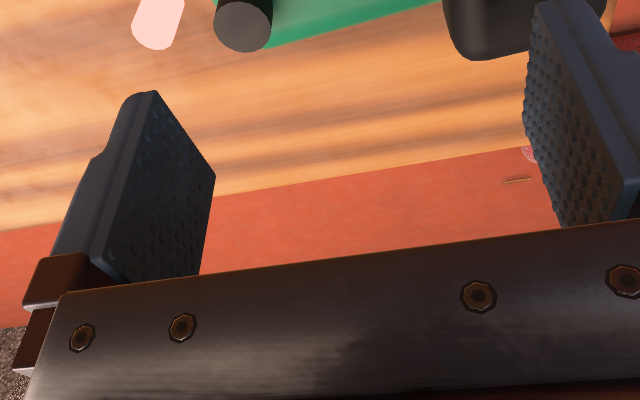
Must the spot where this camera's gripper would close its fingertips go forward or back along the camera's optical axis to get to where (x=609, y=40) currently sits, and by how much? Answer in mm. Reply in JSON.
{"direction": "back", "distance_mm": 37}

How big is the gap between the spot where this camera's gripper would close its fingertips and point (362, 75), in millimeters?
140

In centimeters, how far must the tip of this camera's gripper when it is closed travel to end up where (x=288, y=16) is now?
6.2

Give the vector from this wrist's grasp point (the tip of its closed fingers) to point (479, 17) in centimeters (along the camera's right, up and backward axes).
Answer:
(3.9, 2.6, -0.5)

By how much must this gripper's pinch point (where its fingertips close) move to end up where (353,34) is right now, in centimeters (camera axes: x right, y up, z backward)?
(1.0, 5.9, -11.1)

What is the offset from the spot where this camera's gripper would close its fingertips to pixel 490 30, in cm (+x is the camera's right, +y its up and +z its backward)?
(4.3, 2.3, -0.7)

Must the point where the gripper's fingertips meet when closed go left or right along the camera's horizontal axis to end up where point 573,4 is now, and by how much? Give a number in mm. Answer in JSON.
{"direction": "right", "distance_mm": 47}

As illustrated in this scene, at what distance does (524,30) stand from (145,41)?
0.14m

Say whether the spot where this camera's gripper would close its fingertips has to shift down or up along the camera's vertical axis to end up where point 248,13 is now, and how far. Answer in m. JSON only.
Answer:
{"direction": "up", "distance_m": 0.037}

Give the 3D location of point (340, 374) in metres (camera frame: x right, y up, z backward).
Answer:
(0.003, -0.023, -0.060)

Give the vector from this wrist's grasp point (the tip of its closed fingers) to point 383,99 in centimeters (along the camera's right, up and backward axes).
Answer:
(3.1, 3.3, -14.6)

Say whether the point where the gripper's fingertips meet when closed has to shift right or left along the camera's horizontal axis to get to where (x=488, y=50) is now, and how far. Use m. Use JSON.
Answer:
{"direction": "right", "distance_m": 0.045}

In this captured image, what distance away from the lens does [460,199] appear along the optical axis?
1670 millimetres

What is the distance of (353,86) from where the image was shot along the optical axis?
0.876ft

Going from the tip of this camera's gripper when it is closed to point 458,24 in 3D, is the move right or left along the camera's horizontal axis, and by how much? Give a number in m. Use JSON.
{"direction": "right", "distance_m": 0.035}

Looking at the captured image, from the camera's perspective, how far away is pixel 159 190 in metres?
0.12

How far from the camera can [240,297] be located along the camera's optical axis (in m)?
0.07

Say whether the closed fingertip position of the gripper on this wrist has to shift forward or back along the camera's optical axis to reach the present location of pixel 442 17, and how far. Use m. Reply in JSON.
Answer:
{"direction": "forward", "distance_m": 0.103}
